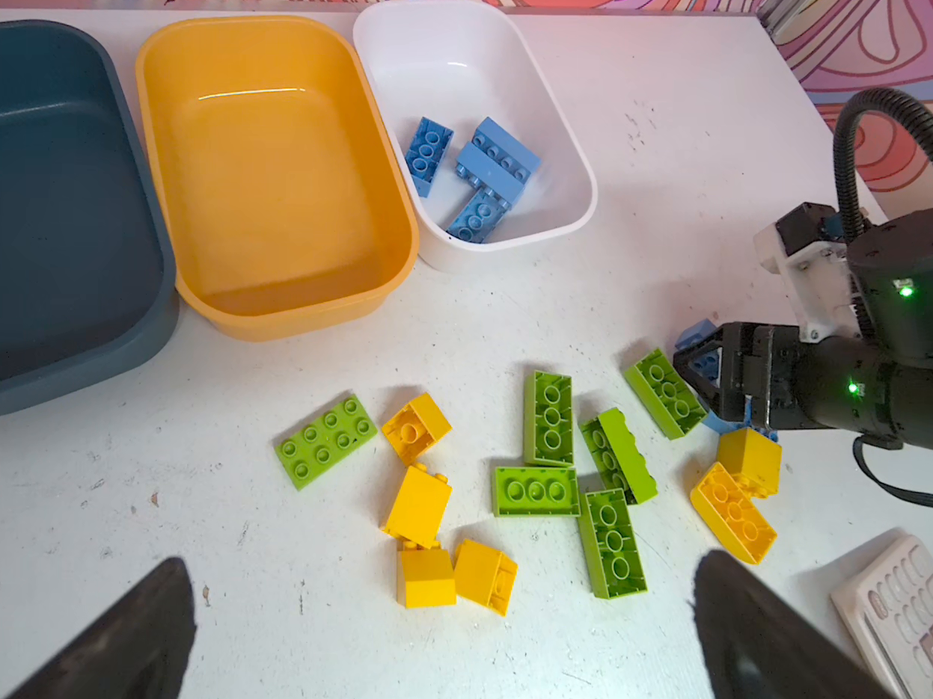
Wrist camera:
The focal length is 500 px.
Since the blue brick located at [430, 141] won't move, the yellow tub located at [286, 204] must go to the right in the image to meet it.
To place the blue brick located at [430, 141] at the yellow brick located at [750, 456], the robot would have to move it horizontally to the right in the image.
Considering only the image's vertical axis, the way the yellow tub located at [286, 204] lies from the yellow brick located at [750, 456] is up.
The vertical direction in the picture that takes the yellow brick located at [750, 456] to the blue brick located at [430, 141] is up.
